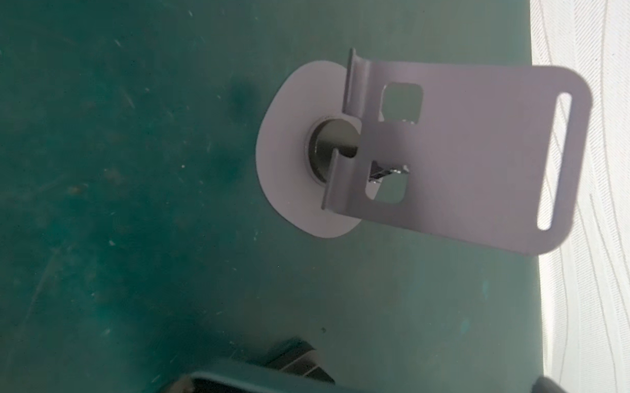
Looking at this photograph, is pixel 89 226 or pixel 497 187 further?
pixel 89 226

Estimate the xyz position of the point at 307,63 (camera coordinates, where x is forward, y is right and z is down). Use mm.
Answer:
(173, -2, -61)

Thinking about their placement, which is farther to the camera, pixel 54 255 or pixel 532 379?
pixel 532 379

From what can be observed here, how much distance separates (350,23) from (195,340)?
0.542ft

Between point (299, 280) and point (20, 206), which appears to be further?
point (299, 280)

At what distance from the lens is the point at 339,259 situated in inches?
7.88

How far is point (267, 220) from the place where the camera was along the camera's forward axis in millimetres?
170

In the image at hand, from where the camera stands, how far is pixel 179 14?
140 mm

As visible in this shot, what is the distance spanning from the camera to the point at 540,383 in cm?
8.4

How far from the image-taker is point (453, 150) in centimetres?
11.5

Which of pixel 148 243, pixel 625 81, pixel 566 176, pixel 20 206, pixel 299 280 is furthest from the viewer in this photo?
pixel 625 81

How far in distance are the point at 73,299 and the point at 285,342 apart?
0.310ft

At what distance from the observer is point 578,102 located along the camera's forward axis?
97 millimetres

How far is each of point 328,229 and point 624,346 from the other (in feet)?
1.436

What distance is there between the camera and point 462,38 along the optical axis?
25.0cm

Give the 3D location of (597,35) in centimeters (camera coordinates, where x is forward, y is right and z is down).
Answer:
(28.9, 26.2, -14.0)

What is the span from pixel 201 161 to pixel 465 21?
0.717ft

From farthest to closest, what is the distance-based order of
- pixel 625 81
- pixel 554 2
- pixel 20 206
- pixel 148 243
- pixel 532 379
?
pixel 532 379
pixel 554 2
pixel 625 81
pixel 148 243
pixel 20 206

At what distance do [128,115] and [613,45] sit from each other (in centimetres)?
38.2

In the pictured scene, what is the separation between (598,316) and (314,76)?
1.484ft

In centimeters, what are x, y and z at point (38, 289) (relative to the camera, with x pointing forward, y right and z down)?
(12.4, -8.8, 2.8)

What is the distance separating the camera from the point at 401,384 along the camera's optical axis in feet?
0.812

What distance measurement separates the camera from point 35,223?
0.122 m
